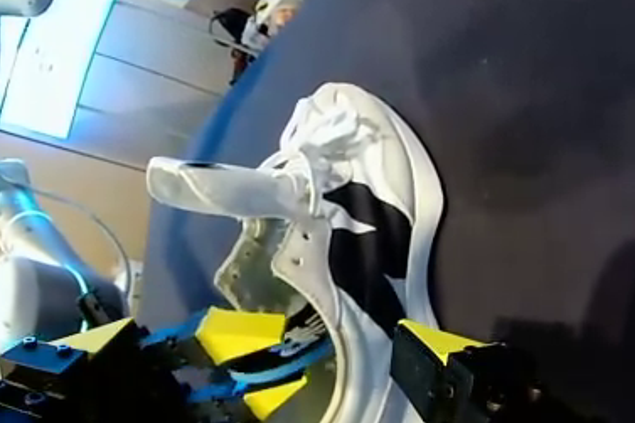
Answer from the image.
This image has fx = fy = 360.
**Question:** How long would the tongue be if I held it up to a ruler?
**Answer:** approximately 8.4 centimetres

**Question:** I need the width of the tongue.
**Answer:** approximately 2.4 centimetres

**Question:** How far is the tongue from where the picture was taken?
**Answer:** approximately 17.6 centimetres

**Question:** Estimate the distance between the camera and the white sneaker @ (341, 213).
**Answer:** approximately 19.5 centimetres

